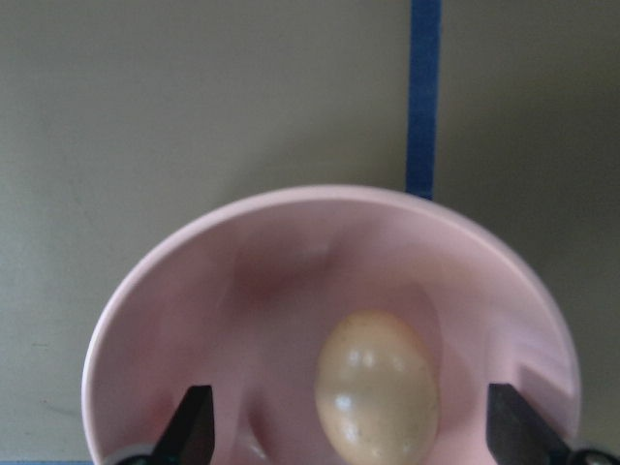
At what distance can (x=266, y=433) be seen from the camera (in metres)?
0.171

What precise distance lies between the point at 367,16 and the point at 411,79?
0.080ft

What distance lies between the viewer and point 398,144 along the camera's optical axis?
6.07 inches

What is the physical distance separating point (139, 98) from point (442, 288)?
121 millimetres

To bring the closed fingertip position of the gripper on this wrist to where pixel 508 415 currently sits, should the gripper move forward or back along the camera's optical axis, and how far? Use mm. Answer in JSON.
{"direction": "back", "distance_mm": 38}

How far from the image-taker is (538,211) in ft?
0.530

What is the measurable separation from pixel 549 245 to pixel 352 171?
0.078 m

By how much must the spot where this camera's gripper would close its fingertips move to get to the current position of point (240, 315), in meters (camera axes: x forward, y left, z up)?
(0.003, 0.039, 0.028)

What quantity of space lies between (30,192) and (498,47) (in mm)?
170

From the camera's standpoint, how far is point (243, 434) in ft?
0.548

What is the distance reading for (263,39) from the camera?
14.6 cm

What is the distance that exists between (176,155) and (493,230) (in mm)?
116

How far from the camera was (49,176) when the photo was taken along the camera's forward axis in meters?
0.160

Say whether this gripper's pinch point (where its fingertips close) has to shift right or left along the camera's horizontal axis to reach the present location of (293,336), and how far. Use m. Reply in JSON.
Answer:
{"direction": "left", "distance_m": 0.020}

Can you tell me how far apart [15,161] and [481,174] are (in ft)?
0.541

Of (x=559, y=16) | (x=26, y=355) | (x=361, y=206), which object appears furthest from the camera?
(x=26, y=355)

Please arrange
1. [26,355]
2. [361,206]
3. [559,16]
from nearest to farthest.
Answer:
[361,206]
[559,16]
[26,355]

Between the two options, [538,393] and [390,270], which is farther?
[390,270]

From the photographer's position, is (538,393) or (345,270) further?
(345,270)

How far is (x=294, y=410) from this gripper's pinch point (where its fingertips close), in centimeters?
2.6

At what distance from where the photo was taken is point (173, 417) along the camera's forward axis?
123mm

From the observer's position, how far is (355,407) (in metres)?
0.147

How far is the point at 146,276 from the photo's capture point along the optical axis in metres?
0.112

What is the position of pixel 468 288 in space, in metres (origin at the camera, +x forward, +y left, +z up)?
(0.138, -0.048, -0.017)

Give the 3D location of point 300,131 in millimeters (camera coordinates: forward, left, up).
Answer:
(153, 5, 34)

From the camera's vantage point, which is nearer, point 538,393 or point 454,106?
point 538,393

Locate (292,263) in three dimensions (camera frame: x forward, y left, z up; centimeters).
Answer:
(15.5, 0.8, -1.1)
